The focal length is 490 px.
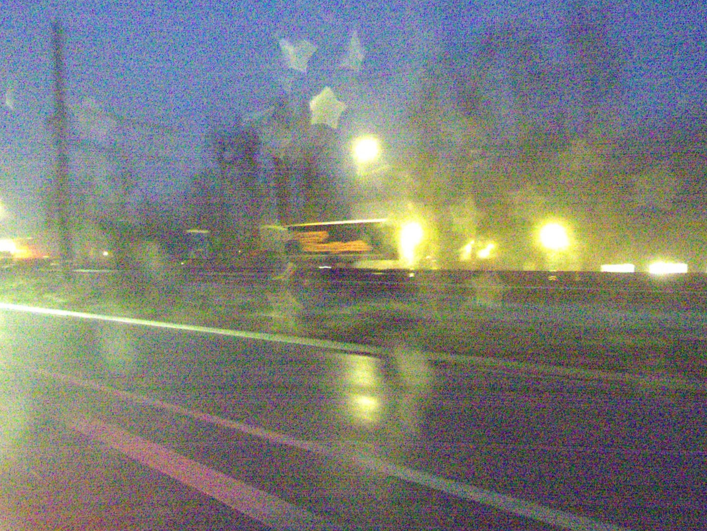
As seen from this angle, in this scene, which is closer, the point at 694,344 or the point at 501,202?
the point at 694,344

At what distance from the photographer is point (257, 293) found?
14.6m

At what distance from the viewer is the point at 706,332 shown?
7857mm

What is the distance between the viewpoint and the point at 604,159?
1452 inches

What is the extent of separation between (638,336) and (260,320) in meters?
6.93

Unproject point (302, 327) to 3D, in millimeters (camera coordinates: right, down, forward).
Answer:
(-1039, 1199, 9840)

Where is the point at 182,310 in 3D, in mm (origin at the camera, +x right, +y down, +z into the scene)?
(-4321, 1118, 12178)

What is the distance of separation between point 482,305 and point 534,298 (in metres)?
1.48

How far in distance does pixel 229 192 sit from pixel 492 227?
1240 inches

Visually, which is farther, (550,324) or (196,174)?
(196,174)

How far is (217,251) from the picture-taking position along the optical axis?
57106 mm

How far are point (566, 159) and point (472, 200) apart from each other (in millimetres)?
7436

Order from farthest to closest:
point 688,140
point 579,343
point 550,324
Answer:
point 688,140 → point 550,324 → point 579,343

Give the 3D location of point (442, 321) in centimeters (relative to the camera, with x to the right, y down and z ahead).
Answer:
(171, 105, 969)

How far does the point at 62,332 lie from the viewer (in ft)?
33.8

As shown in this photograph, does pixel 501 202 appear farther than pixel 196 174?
No

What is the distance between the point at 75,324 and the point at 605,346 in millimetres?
11255

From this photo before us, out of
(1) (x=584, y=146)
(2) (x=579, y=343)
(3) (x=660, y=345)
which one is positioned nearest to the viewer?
(3) (x=660, y=345)

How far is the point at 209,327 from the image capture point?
1032 cm

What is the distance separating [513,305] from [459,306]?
114cm

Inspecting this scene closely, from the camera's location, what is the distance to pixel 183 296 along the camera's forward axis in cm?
1504

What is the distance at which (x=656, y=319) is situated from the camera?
346 inches

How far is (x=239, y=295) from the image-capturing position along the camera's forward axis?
49.0 feet
